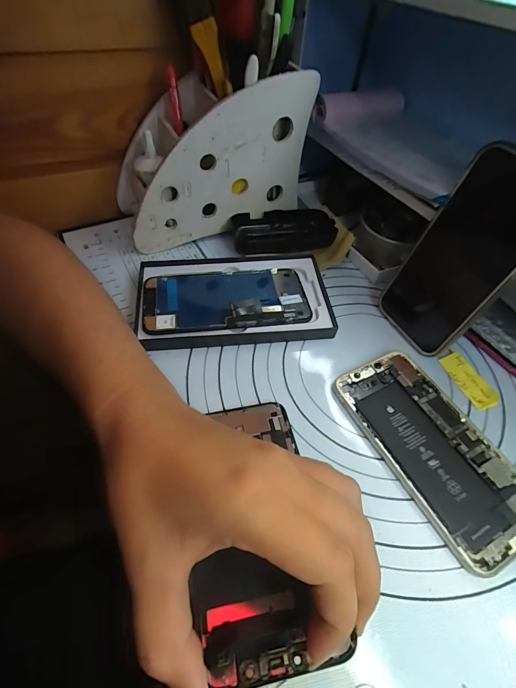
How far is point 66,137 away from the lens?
1.037 feet

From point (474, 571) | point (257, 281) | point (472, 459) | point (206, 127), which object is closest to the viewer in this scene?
point (474, 571)

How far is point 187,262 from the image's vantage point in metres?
0.336

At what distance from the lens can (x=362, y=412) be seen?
257 millimetres

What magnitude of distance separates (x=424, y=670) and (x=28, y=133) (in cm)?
46.3

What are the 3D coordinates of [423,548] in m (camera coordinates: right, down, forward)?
(0.100, 0.124, 0.209)

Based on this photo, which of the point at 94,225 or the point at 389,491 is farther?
the point at 94,225

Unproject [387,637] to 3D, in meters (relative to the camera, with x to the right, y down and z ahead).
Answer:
(0.068, 0.155, 0.182)

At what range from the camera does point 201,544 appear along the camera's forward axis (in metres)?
0.145

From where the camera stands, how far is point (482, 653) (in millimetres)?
180

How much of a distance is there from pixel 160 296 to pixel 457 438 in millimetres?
271

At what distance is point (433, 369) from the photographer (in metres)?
0.287

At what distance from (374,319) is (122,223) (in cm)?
28.6

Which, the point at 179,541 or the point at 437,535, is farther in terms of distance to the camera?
the point at 437,535

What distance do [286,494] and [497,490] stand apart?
0.169 meters

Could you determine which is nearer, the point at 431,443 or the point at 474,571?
the point at 474,571

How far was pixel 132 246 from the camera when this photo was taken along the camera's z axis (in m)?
0.353

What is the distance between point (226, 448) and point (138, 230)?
0.831ft

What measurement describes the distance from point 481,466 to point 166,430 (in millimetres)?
212

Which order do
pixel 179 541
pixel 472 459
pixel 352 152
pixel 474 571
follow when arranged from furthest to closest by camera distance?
pixel 352 152, pixel 472 459, pixel 474 571, pixel 179 541

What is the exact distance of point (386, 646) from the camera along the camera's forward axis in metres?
0.180

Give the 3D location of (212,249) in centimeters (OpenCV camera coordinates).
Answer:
(-5.1, -10.4, 38.0)

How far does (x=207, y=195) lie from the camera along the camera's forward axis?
0.339 meters
